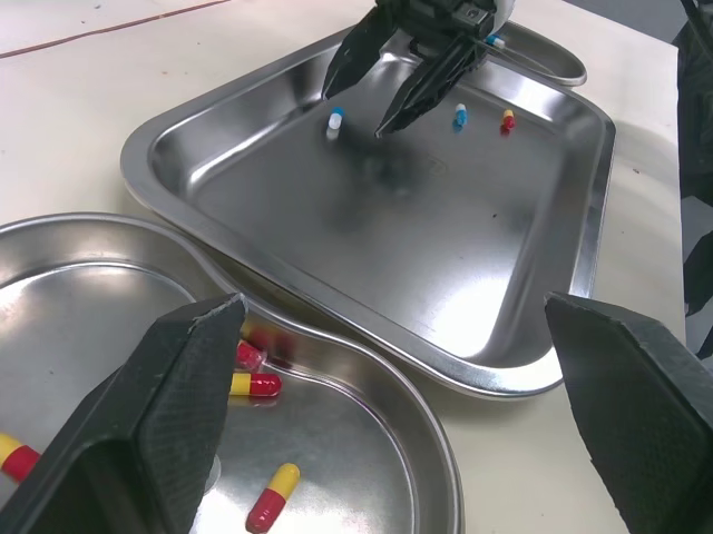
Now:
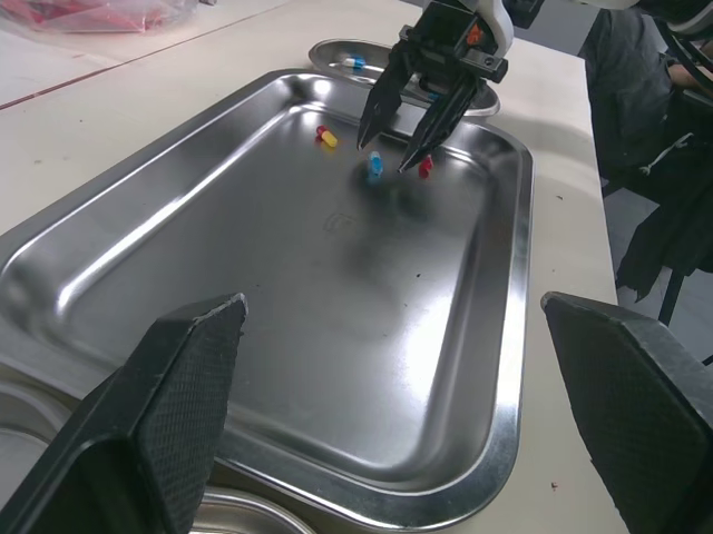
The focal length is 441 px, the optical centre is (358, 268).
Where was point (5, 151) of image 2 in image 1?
[140, 59]
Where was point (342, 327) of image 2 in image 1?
[425, 245]
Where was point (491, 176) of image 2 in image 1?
[569, 138]
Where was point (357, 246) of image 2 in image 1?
[440, 182]
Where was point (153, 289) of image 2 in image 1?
[264, 187]
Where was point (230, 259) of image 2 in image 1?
[328, 175]
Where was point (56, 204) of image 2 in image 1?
[192, 101]
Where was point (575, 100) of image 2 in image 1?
[663, 86]
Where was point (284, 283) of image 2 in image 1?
[375, 201]
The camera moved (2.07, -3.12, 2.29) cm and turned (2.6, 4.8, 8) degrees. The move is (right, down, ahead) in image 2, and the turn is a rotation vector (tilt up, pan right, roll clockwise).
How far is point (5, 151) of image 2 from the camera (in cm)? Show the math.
Match in image 1: (140, 59)
Lens distortion: too large to triangulate
Estimated depth ≈ 23.5 cm
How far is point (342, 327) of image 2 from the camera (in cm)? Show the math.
Match in image 1: (425, 245)
Lens distortion: small
Corrected for the turn = (425, 245) rotated by (-2.6, -4.8, -8) degrees = (385, 259)
Parallax in y = 259 − 327 = -68 px
Pixels from centre = 259 − 268 = -9 px
Depth = (focal length × move down − pixels from centre × move ahead) ÷ parallax = (441 × (-3.12) − (-9) × 2.29) ÷ (-68) = (-1375.92 − (-20.61)) ÷ (-68) = -1355.31 ÷ (-68) = 19.9 cm
